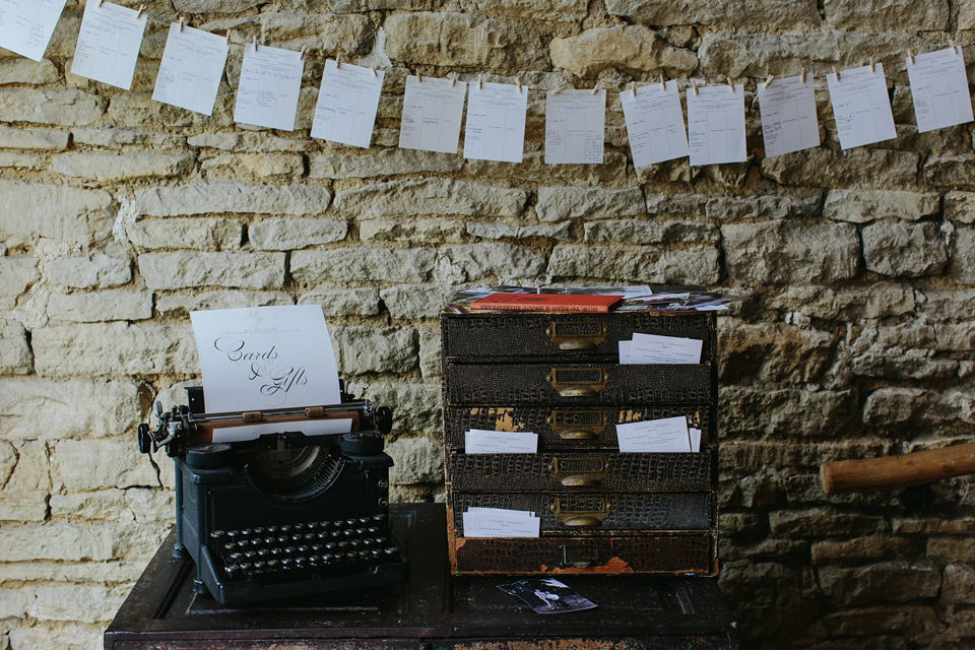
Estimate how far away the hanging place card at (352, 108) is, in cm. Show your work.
Edge pixels: (355, 65), (339, 143)
Physical size ≈ 21.7 cm
Apparent size = √((355 - 339)² + (143 - 65)²) = 80 px
Focal length ≈ 780 px
Depth = focal length · physical size / apparent size = 780 · 21.7 / 80 = 211.6 cm
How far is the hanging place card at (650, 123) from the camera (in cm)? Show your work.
Edge pixels: (647, 85), (662, 161)
Physical size ≈ 21.8 cm
Apparent size = √((662 - 647)² + (161 - 85)²) = 77 px
Depth = focal length · physical size / apparent size = 780 · 21.8 / 77 = 220.8 cm
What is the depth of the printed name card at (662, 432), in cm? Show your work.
Edge pixels: (616, 434), (699, 434)
Physical size ≈ 16.9 cm
Apparent size = 699 - 616 = 83 px
Depth = focal length · physical size / apparent size = 780 · 16.9 / 83 = 158.8 cm
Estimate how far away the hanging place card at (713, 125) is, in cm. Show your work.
Edge pixels: (717, 85), (717, 163)
Physical size ≈ 21.9 cm
Apparent size = 163 - 85 = 78 px
Depth = focal length · physical size / apparent size = 780 · 21.9 / 78 = 219.0 cm
